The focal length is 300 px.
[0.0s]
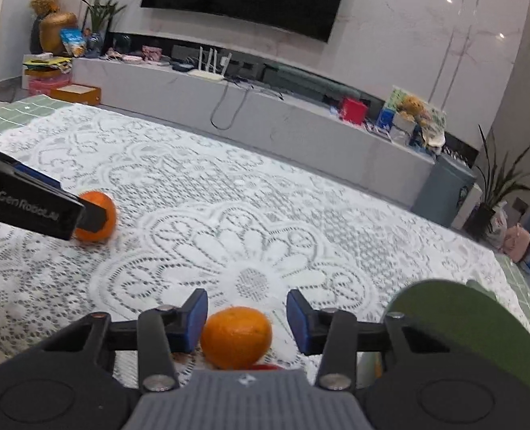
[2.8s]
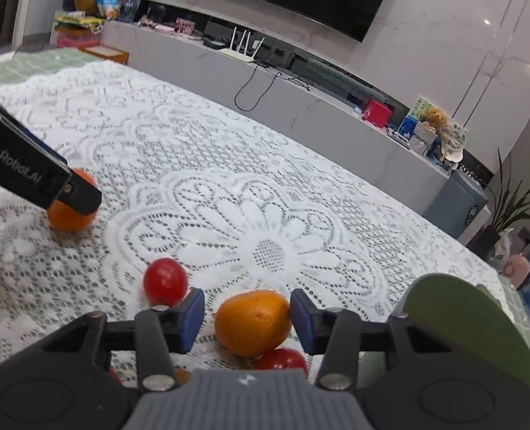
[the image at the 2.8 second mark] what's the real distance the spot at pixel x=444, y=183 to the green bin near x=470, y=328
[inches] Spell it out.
Sixty-two inches
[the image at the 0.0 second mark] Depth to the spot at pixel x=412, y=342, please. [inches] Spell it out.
Three inches
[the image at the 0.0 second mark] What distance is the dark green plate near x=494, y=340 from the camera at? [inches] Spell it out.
Seven inches
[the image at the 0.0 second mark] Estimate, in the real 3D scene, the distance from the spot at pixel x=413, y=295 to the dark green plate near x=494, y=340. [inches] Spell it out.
Four inches
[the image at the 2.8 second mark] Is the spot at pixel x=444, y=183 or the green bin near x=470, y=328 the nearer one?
The green bin near x=470, y=328
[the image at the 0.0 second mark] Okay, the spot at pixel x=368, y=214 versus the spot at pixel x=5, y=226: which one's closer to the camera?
The spot at pixel x=5, y=226
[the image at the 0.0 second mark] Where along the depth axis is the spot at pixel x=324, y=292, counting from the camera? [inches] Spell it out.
Ten inches
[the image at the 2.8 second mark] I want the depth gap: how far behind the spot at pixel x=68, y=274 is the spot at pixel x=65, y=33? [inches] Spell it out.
Fifty-one inches
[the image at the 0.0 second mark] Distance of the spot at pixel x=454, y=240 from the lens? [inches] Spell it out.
Eighteen inches
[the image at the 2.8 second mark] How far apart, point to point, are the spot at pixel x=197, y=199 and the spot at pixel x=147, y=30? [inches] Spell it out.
Seventy-two inches
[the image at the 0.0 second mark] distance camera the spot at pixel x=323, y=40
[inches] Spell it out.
Fifty-eight inches
